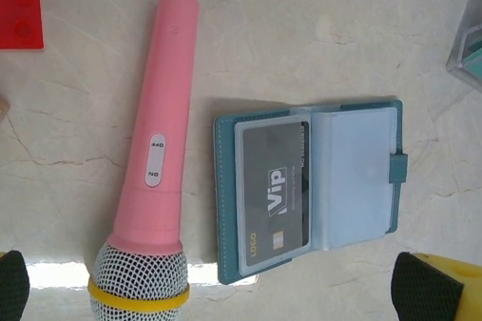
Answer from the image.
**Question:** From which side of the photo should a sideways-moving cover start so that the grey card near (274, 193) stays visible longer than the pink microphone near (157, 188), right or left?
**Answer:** Left.

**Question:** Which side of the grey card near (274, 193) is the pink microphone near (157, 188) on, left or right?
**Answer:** Left.

